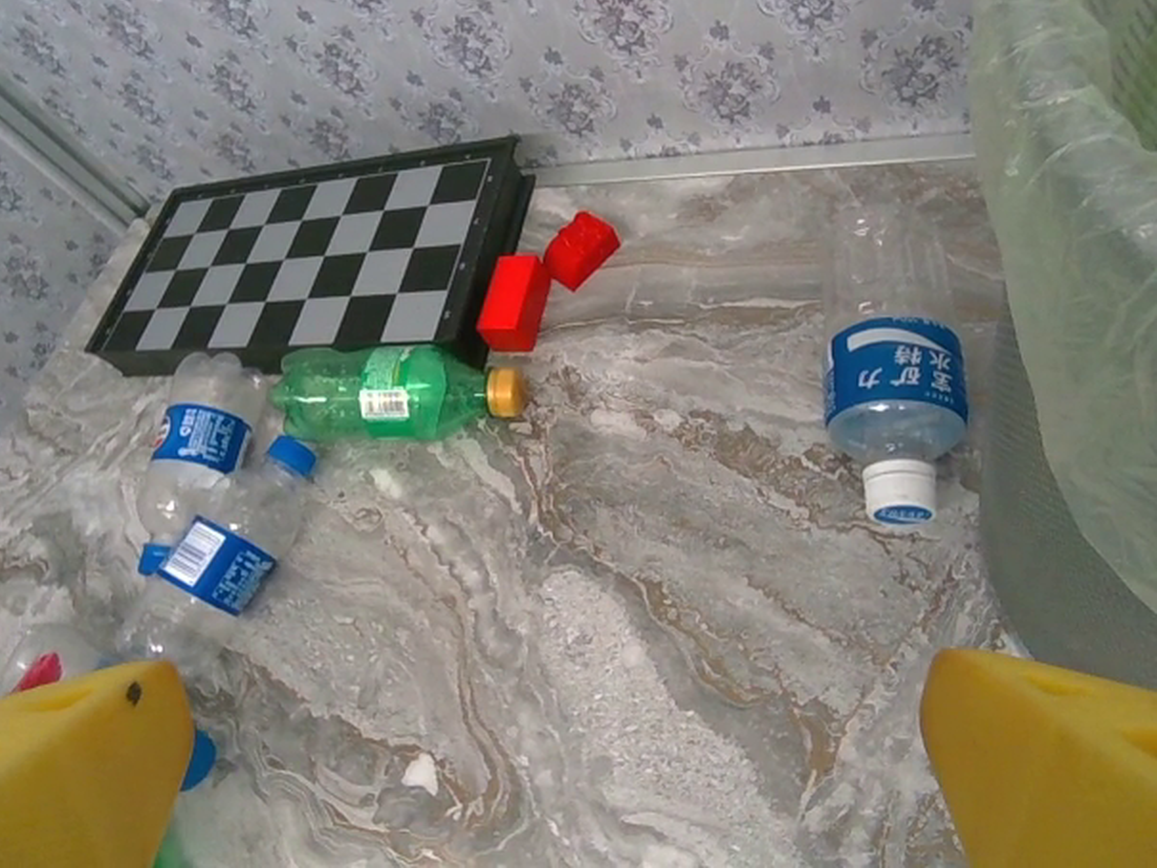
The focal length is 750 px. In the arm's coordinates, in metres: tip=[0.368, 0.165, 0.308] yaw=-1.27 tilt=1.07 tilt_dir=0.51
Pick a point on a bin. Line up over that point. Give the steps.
Bin: at (1081, 238)
Spot straight below the gripper: (792, 841)
Error right in the picture ≈ 0.081 m
Error up in the picture ≈ 0.059 m
Picture right, in the arm's axes = (cos(yaw), sin(yaw)) = (cos(-1.27), sin(-1.27)) = (0.296, -0.955)
Picture up, in the arm's axes = (-sin(yaw), cos(yaw)) = (0.955, 0.296)
Move = error right * picture right + error up * picture up = 0.081 * (0.296, -0.955) + 0.059 * (0.955, 0.296) = (0.080, -0.060) m
New position = tip + move = (0.368, 0.165) + (0.080, -0.060) = (0.448, 0.105) m
Length of the move = sqrt(0.080^2 + (-0.060)^2) = 0.100 m
Already lined up (within 0.02 m)? 0.100 >= 0.02, so no
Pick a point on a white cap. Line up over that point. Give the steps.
White cap: at (899, 488)
Spot straight below the gripper: (792, 841)
Error right in the picture ≈ 0.075 m
Error up in the picture ≈ 0.131 m
Picture right, in the arm's axes = (cos(yaw), sin(yaw)) = (cos(-1.27), sin(-1.27)) = (0.296, -0.955)
Picture up, in the arm's axes = (-sin(yaw), cos(yaw)) = (0.955, 0.296)
Move = error right * picture right + error up * picture up = 0.075 * (0.296, -0.955) + 0.131 * (0.955, 0.296) = (0.147, -0.033) m
New position = tip + move = (0.368, 0.165) + (0.147, -0.033) = (0.515, 0.132) m
Length of the move = sqrt(0.147^2 + (-0.033)^2) = 0.151 m
Already lined up (within 0.02 m)? 0.151 >= 0.02, so no
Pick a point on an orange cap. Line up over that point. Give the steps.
Orange cap: at (505, 394)
Spot straight below the gripper: (792, 841)
Error right in the picture ≈ -0.119 m
Error up in the picture ≈ 0.237 m
Picture right, in the arm's axes = (cos(yaw), sin(yaw)) = (cos(-1.27), sin(-1.27)) = (0.296, -0.955)
Picture up, in the arm's axes = (-sin(yaw), cos(yaw)) = (0.955, 0.296)
Move = error right * picture right + error up * picture up = -0.119 * (0.296, -0.955) + 0.237 * (0.955, 0.296) = (0.191, 0.184) m
New position = tip + move = (0.368, 0.165) + (0.191, 0.184) = (0.559, 0.349) m
Length of the move = sqrt(0.191^2 + 0.184^2) = 0.265 m
Already lined up (within 0.02 m)? 0.265 >= 0.02, so no
